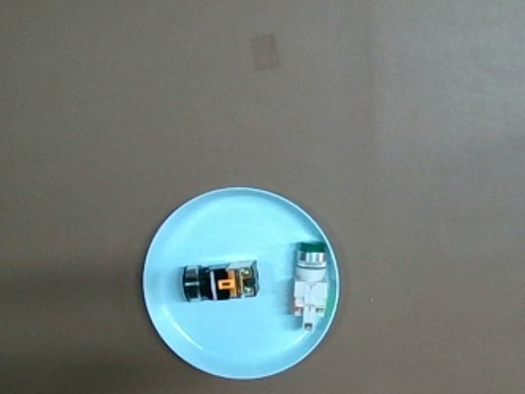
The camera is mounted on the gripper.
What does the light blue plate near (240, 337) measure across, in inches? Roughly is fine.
Around 7 in
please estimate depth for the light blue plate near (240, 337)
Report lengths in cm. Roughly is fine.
Around 60 cm
